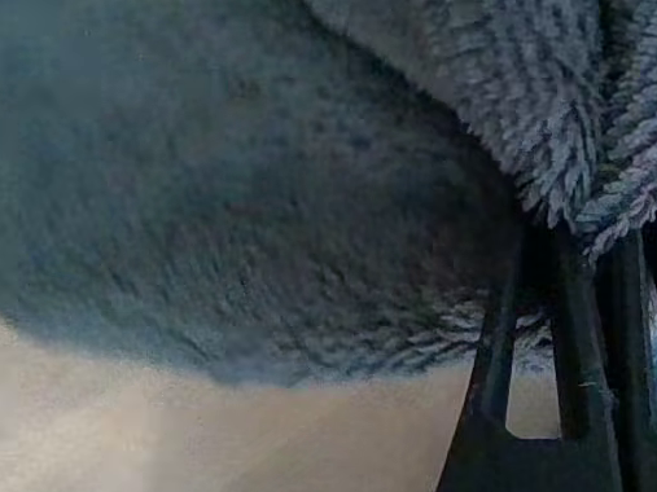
In the actual world, pixel <170, 394> is how far from pixel <344, 479> (cm)? Round it.
=> Estimated: 9 centimetres.
Which is farther away in this picture, pixel <170, 394> or pixel <344, 479>?
=> Looks like pixel <344, 479>.
If you measured straight from pixel <303, 443> to pixel <58, 475> with a ruler, what would you get (cm)? Round it.
=> Around 8 centimetres.
Less than 60 centimetres between the lens and pixel <303, 443>? Reply YES or NO.
=> YES
